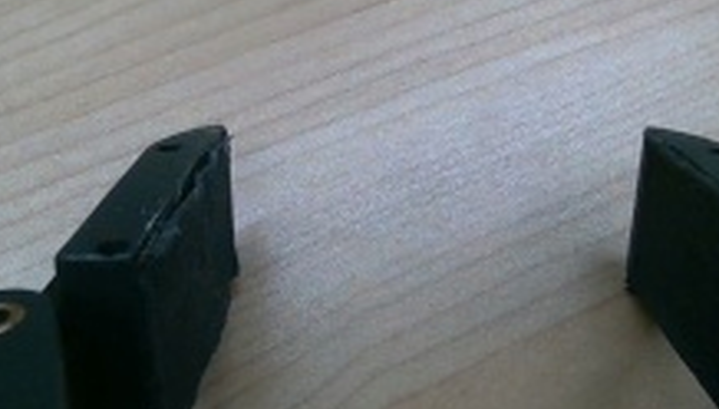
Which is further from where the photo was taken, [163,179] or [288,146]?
[288,146]

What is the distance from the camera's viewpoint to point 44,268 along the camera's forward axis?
0.109 metres

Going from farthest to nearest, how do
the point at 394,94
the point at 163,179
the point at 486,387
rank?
the point at 394,94 → the point at 486,387 → the point at 163,179

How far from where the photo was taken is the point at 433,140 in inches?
4.65

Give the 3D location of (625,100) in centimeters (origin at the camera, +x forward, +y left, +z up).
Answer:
(12.1, -4.6, 1.8)

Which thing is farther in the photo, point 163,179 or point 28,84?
point 28,84

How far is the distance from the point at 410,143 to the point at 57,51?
6.5 centimetres

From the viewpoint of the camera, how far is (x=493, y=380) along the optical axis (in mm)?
102

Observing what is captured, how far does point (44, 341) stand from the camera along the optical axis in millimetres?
64

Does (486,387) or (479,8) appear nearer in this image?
(486,387)

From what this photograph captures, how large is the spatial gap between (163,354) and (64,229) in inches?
1.93

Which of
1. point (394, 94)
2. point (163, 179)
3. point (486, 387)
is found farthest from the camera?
point (394, 94)

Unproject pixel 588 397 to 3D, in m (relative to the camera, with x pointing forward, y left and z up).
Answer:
(0.101, -0.032, -0.026)

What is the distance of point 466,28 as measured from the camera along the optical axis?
128mm

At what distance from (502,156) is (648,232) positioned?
0.032 metres

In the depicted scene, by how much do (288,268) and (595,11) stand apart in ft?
0.241

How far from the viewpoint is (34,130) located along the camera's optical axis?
4.70 inches

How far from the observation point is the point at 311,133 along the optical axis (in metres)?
0.119

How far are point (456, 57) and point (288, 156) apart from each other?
35mm

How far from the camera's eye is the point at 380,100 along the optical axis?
121mm

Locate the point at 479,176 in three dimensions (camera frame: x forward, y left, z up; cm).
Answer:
(11.5, -1.9, 0.5)

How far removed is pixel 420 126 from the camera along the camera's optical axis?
119 mm
